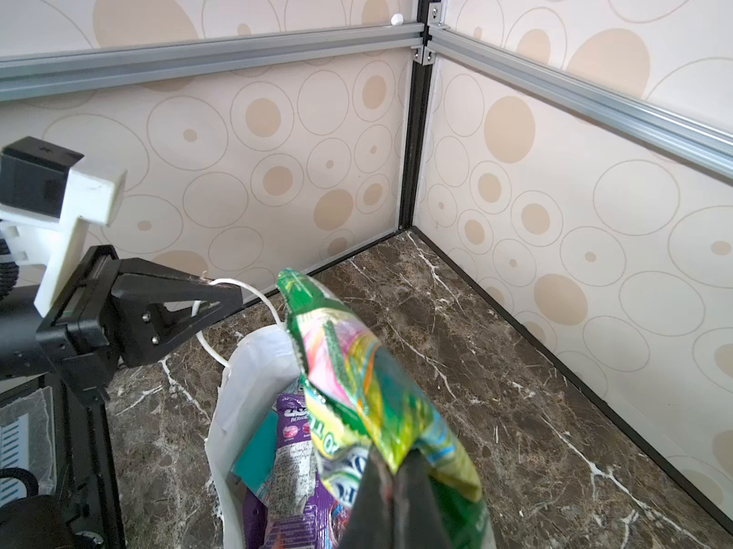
Where along the depth axis is the teal packet, counting from the camera? [inches] Tell me briefly.
Close to 13.3 inches.
